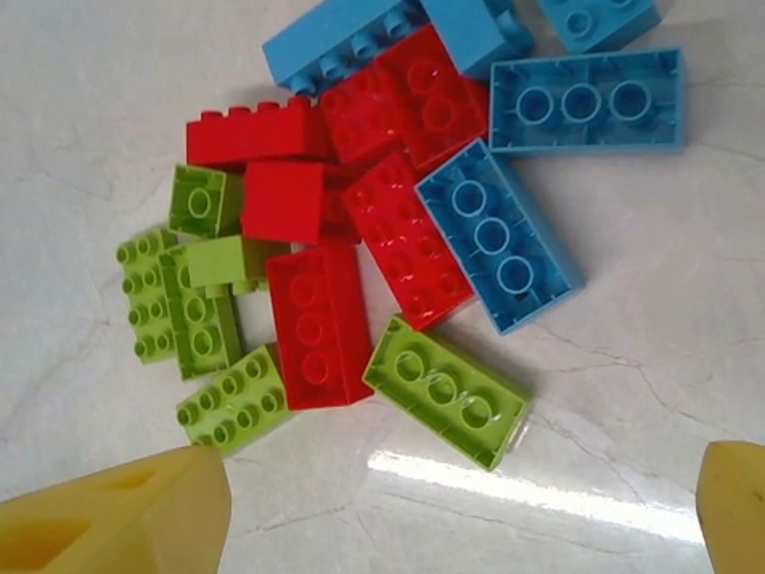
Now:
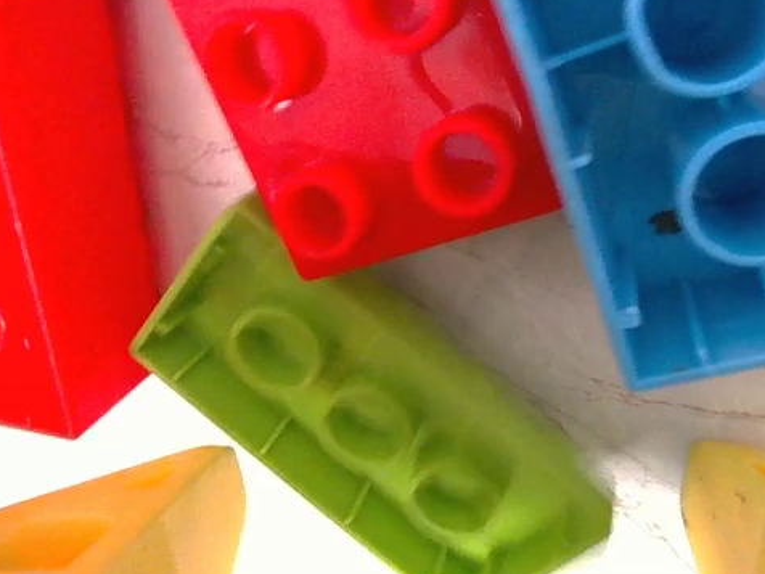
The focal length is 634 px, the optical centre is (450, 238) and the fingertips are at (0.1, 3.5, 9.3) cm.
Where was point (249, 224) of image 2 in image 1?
[396, 321]
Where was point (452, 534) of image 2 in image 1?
[479, 430]
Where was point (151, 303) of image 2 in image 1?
[368, 358]
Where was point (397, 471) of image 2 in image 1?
[455, 407]
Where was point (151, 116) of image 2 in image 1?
[369, 303]
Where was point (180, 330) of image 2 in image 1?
[377, 368]
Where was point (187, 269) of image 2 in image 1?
[379, 343]
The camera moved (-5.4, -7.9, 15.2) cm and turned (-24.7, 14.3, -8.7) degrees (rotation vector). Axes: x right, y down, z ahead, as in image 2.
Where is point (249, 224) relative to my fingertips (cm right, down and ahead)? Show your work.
In image 1: (396, 321)
Lens distortion: small
Corrected for the turn = (396, 321) rotated by (24.7, -14.3, 8.7) degrees = (231, 14)
Disparity in y = 14 − 224 = -210 px
Pixels from centre = 14 − 238 = -224 px
Depth = (focal length × move down − pixels from centre × move ahead) ÷ disparity = (634 × (-7.9) − (-224) × 15.2) ÷ (-210) = (-5008.6 − (-3404.8)) ÷ (-210) = -1603.8 ÷ (-210) = 7.6 cm
Right of the camera = (x − centre x) × depth ÷ focal length = (249 − 450) × 7.6 ÷ 634 = -2.4 cm
Down from the camera = (y − centre y) × depth ÷ focal length = (224 − 238) × 7.6 ÷ 634 = -0.2 cm
Offset = (right, down, depth) − fingertips = (-2.4, -0.2, 7.6) − (0.1, 3.5, 9.3) = (-2.5, -3.7, -1.7) cm
Between the fingers? no
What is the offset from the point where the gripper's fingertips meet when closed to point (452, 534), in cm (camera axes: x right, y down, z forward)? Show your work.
In image 1: (479, 430)
Lens distortion: small
Corrected for the turn = (479, 430) rotated by (24.7, -14.3, 8.7) degrees = (310, 141)
Disparity in y = 141 − 534 = -393 px
Pixels from centre = 141 − 238 = -97 px
Depth = (focal length × move down − pixels from centre × move ahead) ÷ disparity = (634 × (-7.9) − (-97) × 15.2) ÷ (-393) = (-5008.6 − (-1474.4)) ÷ (-393) = -3534.2 ÷ (-393) = 9.0 cm
Right of the camera = (x − centre x) × depth ÷ focal length = (452 − 450) × 9.0 ÷ 634 = 0.0 cm
Down from the camera = (y − centre y) × depth ÷ focal length = (534 − 238) × 9.0 ÷ 634 = 4.2 cm
Offset = (right, down, depth) − fingertips = (0.0, 4.2, 9.0) − (0.1, 3.5, 9.3) = (-0.1, 0.7, -0.3) cm
Between the fingers? yes
